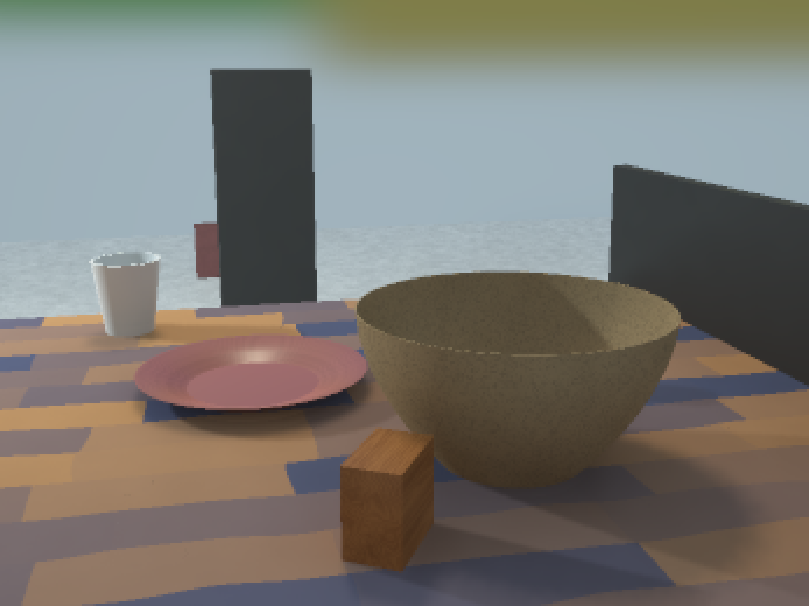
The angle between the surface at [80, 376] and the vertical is 90 degrees.
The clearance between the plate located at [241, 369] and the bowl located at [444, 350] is 7.7 centimeters.
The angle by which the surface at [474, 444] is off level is 57 degrees.
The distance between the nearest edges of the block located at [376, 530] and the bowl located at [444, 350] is 2.1 centimeters.
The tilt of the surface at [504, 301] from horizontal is 74 degrees.
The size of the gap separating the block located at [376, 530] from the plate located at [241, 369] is 17.3 centimeters.
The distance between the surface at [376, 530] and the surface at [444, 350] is 12.0 centimeters.
